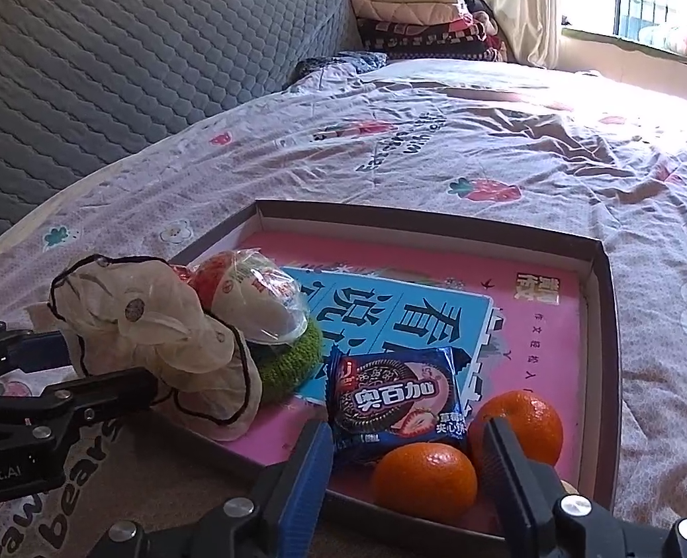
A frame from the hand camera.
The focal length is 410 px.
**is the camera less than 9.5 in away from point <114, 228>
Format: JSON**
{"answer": false}

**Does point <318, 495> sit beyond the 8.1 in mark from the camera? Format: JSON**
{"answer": false}

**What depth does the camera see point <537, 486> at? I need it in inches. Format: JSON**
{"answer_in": 2.9}

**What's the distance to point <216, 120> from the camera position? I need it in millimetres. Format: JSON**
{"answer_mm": 797}

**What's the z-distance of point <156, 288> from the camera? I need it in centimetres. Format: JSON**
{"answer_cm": 14.9}

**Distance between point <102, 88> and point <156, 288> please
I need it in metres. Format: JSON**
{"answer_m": 0.822}

